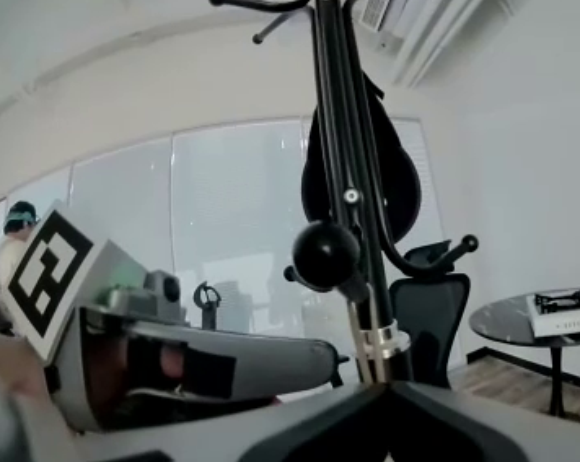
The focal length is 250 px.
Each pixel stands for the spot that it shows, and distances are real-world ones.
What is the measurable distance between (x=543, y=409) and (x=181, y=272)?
264.4 centimetres

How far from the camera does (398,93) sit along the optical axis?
2.077 m

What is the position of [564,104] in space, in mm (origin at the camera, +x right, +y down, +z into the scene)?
(1451, -828, 762)

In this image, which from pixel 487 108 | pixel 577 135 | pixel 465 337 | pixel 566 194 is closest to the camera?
pixel 577 135

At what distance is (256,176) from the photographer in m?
2.017

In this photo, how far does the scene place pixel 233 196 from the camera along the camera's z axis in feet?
6.586

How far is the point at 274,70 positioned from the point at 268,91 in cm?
24.6

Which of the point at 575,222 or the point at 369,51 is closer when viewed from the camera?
the point at 575,222

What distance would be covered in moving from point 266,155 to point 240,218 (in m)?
0.540

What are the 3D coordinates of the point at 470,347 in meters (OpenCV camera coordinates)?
(1.542, 1.055, 1.631)

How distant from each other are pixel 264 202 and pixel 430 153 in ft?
4.952

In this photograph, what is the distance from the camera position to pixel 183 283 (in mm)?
1931

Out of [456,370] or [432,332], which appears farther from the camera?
[456,370]

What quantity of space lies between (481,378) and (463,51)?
9.454 ft

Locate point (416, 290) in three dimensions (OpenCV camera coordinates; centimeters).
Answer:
(61.5, 29.7, 108.8)

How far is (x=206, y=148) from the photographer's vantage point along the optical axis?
2.094 m

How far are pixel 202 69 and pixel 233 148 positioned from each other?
0.947m

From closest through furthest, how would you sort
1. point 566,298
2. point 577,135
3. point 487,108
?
1. point 566,298
2. point 577,135
3. point 487,108

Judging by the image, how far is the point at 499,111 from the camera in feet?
4.298

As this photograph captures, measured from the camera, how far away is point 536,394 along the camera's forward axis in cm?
81.2

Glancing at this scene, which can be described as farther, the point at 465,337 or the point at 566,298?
the point at 465,337

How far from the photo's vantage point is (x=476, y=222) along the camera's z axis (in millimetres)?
1655

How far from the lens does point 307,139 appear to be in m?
2.037
